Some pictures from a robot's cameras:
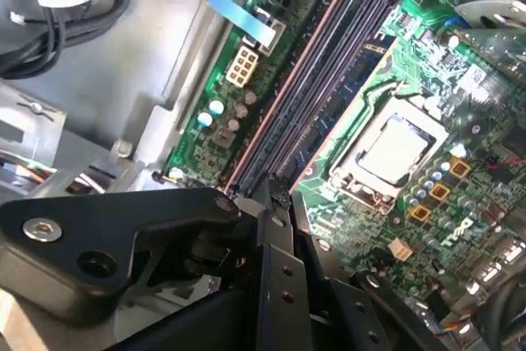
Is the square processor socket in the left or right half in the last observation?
right
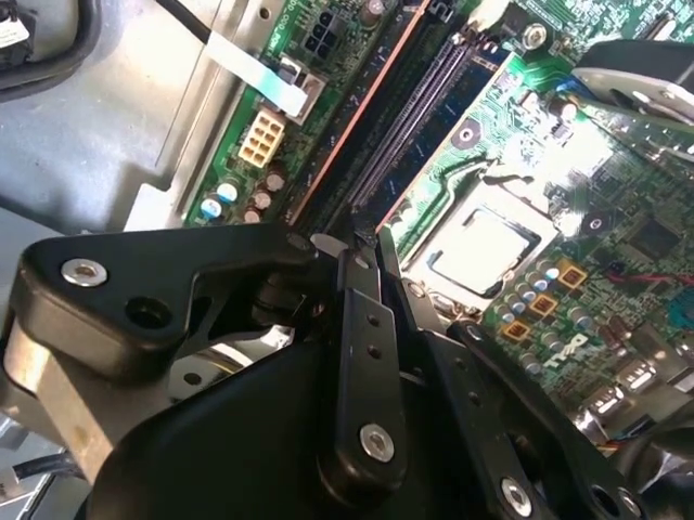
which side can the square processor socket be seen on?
right
